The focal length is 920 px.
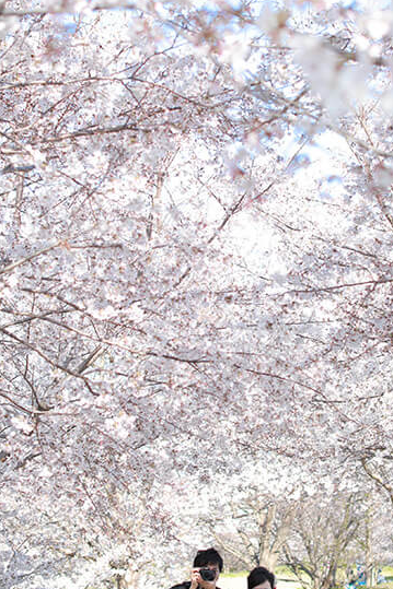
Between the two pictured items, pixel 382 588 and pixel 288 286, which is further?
pixel 382 588

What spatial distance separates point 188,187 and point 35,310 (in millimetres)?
3918

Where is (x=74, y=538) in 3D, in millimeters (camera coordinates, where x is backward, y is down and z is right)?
(-11130, 2937, -1459)

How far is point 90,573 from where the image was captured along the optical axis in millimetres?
13580

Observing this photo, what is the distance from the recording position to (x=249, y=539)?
27.6m

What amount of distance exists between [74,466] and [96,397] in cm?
137

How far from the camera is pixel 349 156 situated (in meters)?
7.39

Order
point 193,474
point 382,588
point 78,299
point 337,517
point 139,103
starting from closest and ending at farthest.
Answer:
1. point 139,103
2. point 78,299
3. point 193,474
4. point 337,517
5. point 382,588

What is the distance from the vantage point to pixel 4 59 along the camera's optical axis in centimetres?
534

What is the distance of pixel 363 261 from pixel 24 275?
9.63 ft

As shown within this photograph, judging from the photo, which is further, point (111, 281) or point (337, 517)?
point (337, 517)

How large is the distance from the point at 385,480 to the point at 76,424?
1310 cm

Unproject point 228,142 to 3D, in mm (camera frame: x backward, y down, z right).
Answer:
(-5384, -891, 187)

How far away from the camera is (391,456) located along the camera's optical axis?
1174 centimetres

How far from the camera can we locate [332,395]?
10.7 m

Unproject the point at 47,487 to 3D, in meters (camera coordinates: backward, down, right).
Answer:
(-7.05, 1.48, -1.13)

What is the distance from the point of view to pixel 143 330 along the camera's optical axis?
5.85 meters

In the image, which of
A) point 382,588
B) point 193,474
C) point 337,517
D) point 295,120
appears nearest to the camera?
point 295,120

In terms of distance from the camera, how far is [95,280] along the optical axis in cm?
627

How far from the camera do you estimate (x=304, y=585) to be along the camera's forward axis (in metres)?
37.8

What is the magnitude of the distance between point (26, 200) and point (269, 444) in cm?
431

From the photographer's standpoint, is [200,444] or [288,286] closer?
[288,286]

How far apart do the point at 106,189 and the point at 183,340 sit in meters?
1.56
